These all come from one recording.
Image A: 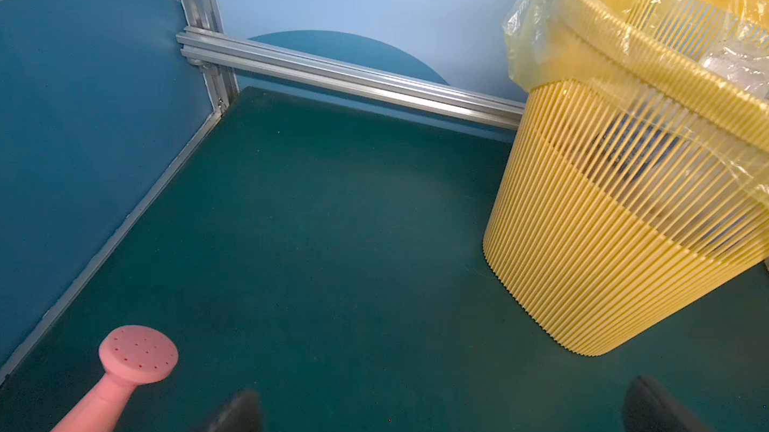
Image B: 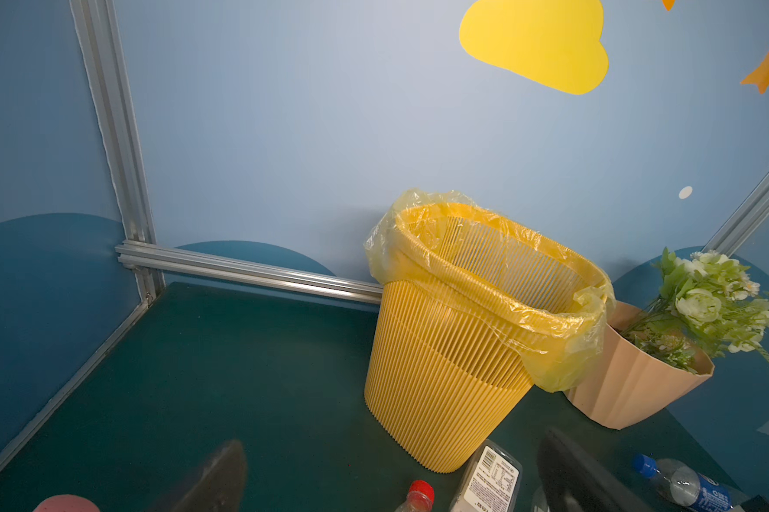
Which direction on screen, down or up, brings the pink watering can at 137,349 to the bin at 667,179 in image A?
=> up
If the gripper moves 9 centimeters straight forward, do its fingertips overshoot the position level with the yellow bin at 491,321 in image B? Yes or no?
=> no
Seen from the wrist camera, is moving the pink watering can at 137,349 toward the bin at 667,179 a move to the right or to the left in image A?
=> right
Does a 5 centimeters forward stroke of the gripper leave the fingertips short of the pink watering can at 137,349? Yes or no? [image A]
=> yes
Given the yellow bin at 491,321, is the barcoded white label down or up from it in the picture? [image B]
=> down
